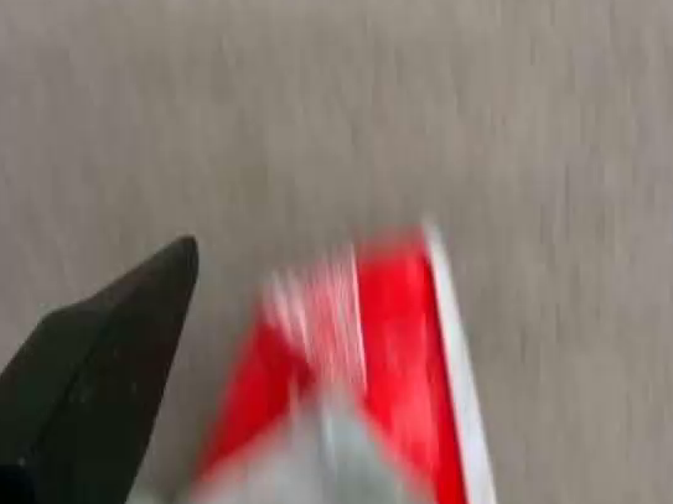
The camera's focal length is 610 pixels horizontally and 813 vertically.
Q: what depth is the surface at (212, 81) at
A. 100 mm
B. 57 mm
C. 175 mm
D. 309 mm
A: C
Q: The surface at (420, 110) to the surface at (294, 253), how far?
A. 36 mm
B. 58 mm
C. 94 mm
A: B
Q: Camera-to-surface at (420, 110) range?
A. 30 mm
B. 200 mm
C. 106 mm
D. 56 mm
A: B
Q: In this picture, how far from the camera is the surface at (67, 118)?
A. 230 mm
B. 160 mm
A: B
Q: What's the depth of the surface at (294, 253) in this frame?
A. 302 mm
B. 177 mm
A: B
Q: what's the real distance the surface at (67, 118) to the surface at (259, 169)
A. 94 mm
B. 50 mm
A: B
